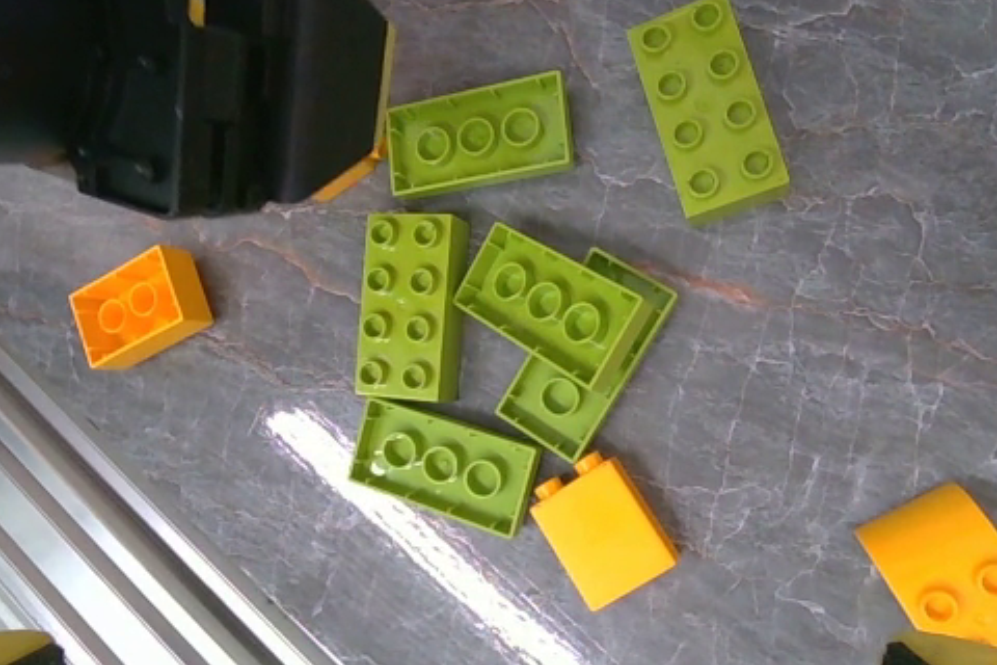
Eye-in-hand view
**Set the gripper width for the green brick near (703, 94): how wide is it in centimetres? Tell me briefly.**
Best guess: 3.1cm.

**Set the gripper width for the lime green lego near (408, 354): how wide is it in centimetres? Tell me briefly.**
roughly 3.3cm

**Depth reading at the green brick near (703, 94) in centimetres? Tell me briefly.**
Around 24.7cm.

